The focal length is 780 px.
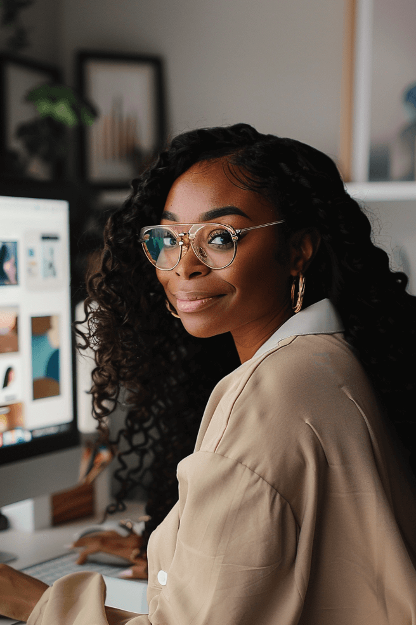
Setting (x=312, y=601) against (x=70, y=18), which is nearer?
(x=312, y=601)

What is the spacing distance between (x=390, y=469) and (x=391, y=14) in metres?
1.84

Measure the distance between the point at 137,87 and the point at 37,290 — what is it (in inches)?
63.2

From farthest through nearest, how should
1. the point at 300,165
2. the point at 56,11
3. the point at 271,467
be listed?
1. the point at 56,11
2. the point at 300,165
3. the point at 271,467

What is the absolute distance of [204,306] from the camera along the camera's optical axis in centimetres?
104

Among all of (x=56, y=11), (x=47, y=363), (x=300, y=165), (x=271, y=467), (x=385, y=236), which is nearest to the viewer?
(x=271, y=467)

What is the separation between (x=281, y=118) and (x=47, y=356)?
1.54 metres

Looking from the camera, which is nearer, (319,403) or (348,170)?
(319,403)

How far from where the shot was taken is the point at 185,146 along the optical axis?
1.07 meters

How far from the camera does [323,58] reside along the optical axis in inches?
98.7

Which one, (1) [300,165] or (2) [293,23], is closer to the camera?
(1) [300,165]

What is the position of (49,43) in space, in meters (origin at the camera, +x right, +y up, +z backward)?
(-0.56, 0.95, -2.78)

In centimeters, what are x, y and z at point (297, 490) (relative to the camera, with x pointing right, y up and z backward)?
(9, -18, -80)

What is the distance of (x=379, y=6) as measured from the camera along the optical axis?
239 cm

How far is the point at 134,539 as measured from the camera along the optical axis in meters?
1.24

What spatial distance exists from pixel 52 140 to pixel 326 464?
1.88 m

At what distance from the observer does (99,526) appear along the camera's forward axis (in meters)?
1.41

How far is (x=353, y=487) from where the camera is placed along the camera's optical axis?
84 cm

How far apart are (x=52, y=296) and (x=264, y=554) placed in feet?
2.22

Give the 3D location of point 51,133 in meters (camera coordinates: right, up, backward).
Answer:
(-0.49, 0.56, -2.46)

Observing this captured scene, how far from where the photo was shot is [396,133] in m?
2.38

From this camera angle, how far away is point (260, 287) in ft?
3.35

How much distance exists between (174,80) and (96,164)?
397mm
